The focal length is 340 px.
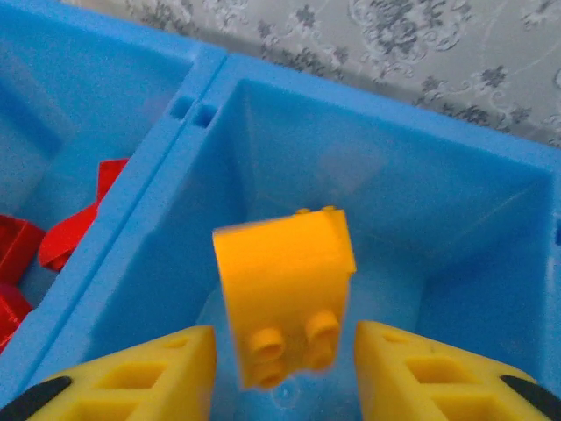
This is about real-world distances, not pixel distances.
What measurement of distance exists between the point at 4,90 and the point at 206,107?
0.489 ft

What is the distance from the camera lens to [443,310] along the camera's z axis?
0.605 ft

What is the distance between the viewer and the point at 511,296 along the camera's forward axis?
13.0cm

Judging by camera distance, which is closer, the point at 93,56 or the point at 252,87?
the point at 252,87

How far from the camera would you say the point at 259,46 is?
0.245 meters

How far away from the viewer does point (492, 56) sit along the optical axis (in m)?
0.184

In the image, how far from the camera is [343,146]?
16.1cm

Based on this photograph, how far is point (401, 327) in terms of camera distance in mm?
210

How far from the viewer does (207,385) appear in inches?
3.39

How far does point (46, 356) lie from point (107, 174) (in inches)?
5.92

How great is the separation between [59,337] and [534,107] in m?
0.254

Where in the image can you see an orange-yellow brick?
(286, 280)

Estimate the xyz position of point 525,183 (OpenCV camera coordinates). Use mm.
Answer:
(99, -11, 138)

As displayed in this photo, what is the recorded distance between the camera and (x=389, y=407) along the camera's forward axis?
0.066 m

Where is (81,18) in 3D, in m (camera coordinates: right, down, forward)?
(-0.094, -0.090, 0.159)

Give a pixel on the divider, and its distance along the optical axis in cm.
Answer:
[166,146], 13.2 cm

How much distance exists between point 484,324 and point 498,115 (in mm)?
137

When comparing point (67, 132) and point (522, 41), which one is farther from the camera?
point (67, 132)

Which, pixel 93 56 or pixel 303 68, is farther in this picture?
pixel 303 68
